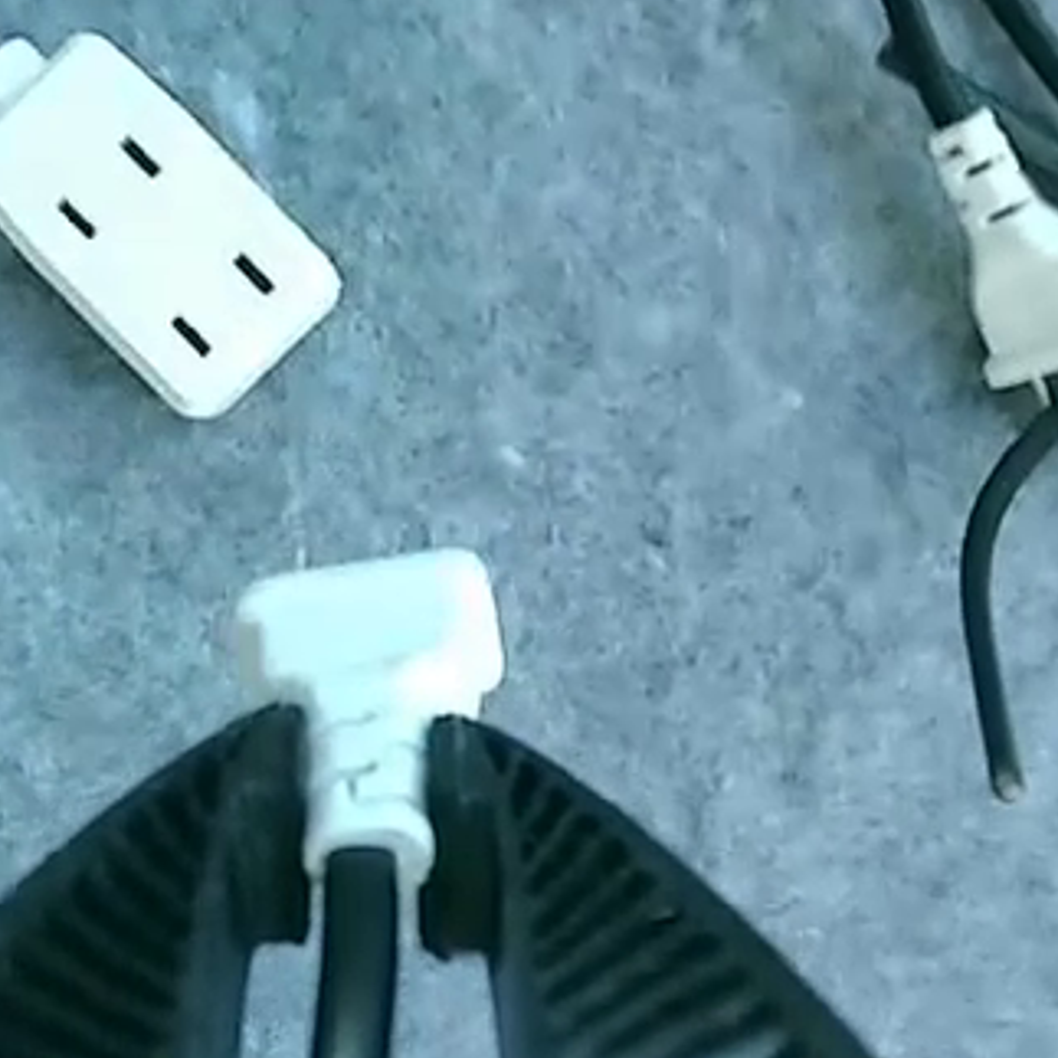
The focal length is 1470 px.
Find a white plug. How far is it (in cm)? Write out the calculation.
Position in the image: (142, 221)
Opposite edges: (56, 287), (209, 134)
Span in pixels = √((209 − 56)² + (287 − 134)²) = 216 px
Actual span ≈ 2.9 cm
Depth = focal length × actual span ÷ span in pixels = 1470 × 2.9 ÷ 216 = 19.7 cm
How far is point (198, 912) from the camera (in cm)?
10.2
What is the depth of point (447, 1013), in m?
0.226
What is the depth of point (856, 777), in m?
0.230
